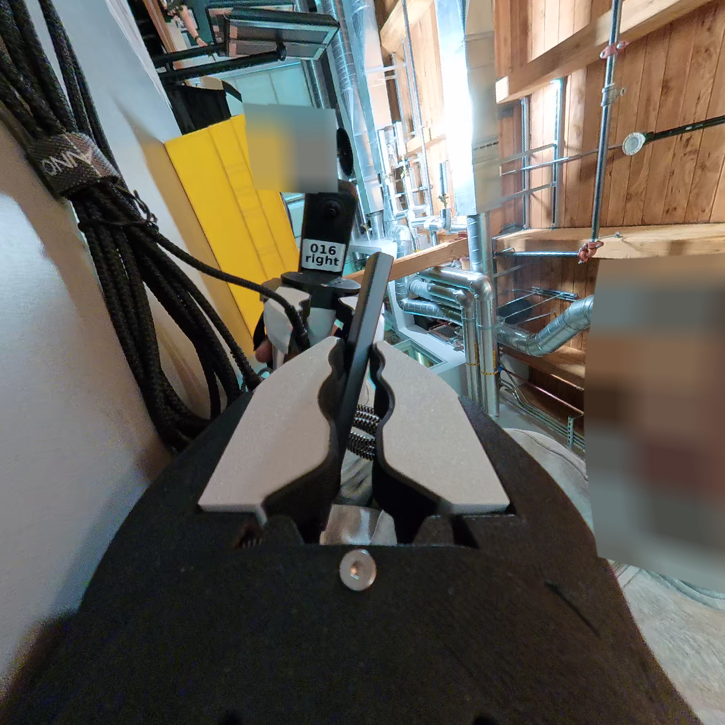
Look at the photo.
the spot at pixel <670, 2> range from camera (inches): 59
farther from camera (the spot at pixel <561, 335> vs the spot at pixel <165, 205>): spot at pixel <561, 335>
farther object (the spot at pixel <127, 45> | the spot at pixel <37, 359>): spot at pixel <127, 45>
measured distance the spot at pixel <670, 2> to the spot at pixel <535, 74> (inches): 32
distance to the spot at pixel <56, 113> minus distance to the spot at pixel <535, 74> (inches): -83
